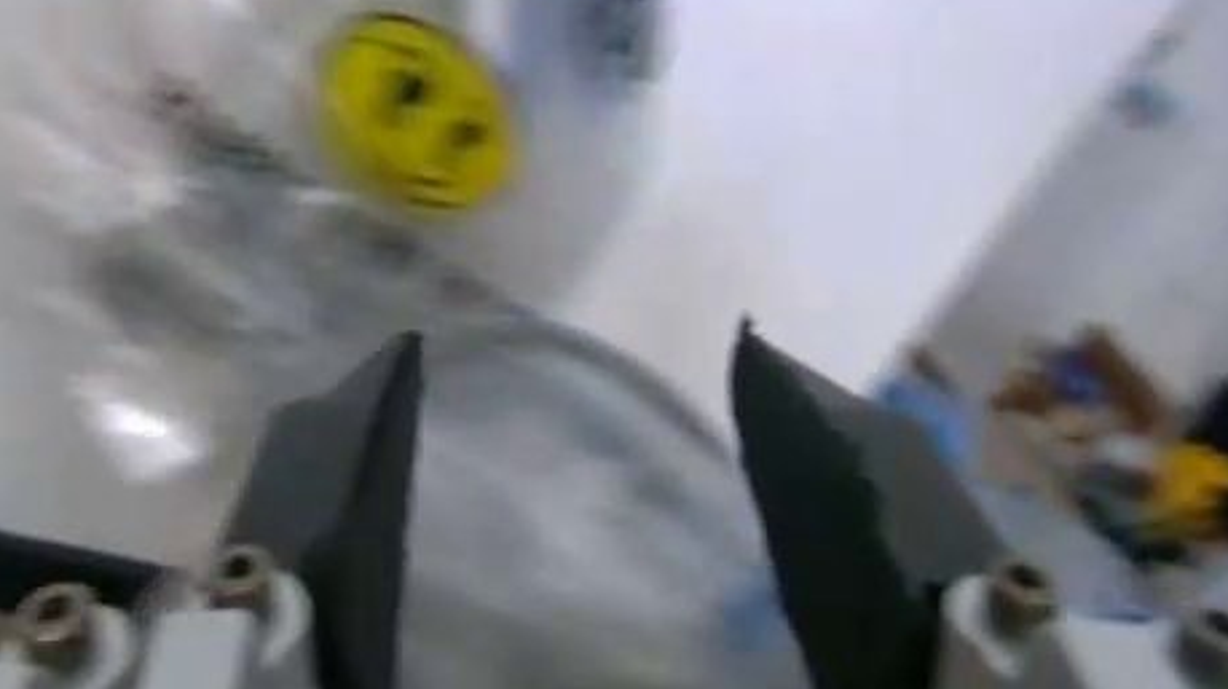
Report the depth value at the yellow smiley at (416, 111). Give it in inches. 15.9in.
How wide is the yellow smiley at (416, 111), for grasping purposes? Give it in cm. Best guess: 9.1cm.
